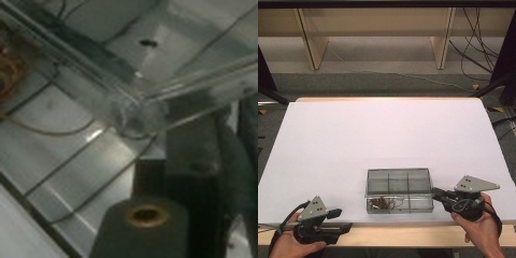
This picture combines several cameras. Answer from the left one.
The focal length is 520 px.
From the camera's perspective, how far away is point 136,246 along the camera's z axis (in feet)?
0.215

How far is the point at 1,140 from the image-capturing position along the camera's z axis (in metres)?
0.210

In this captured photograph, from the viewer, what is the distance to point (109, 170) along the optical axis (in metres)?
0.190

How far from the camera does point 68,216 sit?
18.1 centimetres

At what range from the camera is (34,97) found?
221 millimetres

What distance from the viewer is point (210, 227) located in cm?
7.8

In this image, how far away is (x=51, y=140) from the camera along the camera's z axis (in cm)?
20.5
